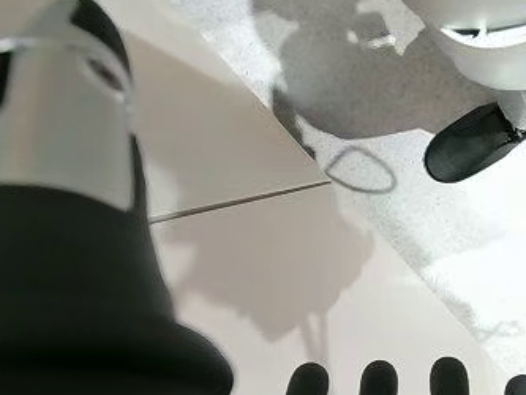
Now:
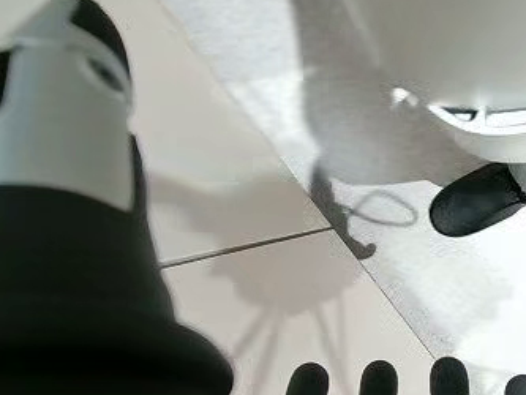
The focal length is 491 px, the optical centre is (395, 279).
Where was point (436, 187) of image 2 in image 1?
[429, 134]
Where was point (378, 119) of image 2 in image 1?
[366, 70]
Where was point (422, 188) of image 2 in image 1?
[415, 137]
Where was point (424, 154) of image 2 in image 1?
[413, 102]
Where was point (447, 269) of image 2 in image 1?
[445, 214]
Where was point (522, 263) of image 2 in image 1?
[516, 202]
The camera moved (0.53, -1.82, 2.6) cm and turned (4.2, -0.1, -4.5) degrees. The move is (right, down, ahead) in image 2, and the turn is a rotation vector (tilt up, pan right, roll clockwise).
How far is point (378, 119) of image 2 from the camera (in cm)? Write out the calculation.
Same point in image 1: (366, 70)
Lens distortion: small
Without the rotation = (366, 70) rotated by (-4.2, 0.1, 4.5) degrees = (382, 110)
Disparity in y = 110 - 119 = -9 px, too small to triangulate
Depth ≈ 55.8 cm
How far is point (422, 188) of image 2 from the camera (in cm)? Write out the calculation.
Same point in image 1: (415, 137)
Lens distortion: small
Without the rotation = (415, 137) rotated by (-4.2, 0.1, 4.5) degrees = (425, 177)
Disparity in y = 177 - 188 = -11 px
Pixels from centre = 177 - 279 = -102 px
Depth = (focal length * move down - pixels from centre * move ahead) / disparity = (491 * (-1.82) - (-102) * 2.6) / (-11) = (-893.62 - (-265.2)) / (-11) = -628.42 / (-11) = 57.1 cm
